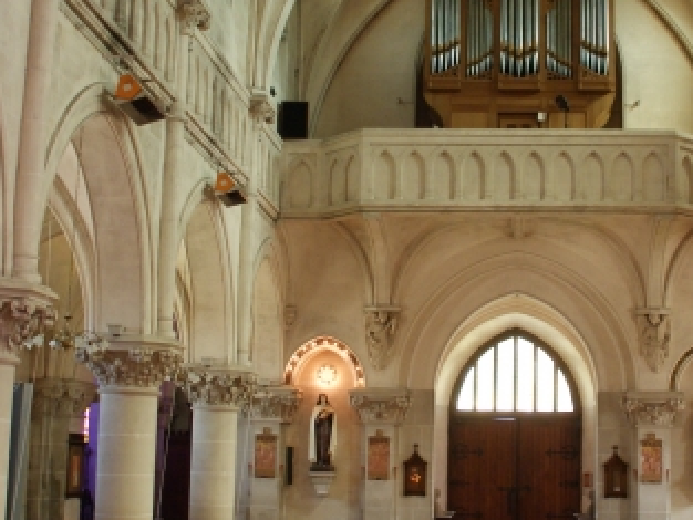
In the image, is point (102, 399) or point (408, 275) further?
point (408, 275)

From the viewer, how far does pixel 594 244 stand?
27439 mm

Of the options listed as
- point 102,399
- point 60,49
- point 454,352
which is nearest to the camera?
point 60,49

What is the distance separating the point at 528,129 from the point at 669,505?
8.19 m

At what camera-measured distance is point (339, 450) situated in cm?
2873

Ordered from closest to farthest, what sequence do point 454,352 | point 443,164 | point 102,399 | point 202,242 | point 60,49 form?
point 60,49 < point 102,399 < point 202,242 < point 443,164 < point 454,352

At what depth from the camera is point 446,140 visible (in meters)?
26.4

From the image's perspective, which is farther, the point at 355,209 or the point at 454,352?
the point at 454,352

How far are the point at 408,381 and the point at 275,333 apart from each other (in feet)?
9.57

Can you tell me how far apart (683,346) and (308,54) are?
10.1 m

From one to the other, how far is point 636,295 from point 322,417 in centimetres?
697

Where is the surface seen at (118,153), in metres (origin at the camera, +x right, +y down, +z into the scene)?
(-2.81, -1.32, 17.15)

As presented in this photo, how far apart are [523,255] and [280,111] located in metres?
5.88

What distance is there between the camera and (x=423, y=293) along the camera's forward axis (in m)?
28.0

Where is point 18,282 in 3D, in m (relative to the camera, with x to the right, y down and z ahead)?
(-3.06, 0.20, 13.15)

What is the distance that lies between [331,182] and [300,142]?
3.61 ft

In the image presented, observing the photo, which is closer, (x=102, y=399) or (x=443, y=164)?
(x=102, y=399)

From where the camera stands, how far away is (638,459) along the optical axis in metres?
27.2

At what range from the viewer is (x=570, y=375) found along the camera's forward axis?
33.2 metres

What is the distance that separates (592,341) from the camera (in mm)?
27702

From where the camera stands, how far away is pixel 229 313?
75.7ft

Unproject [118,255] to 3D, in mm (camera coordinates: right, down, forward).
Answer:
(-2913, -64, 17868)

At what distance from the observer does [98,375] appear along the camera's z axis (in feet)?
58.9
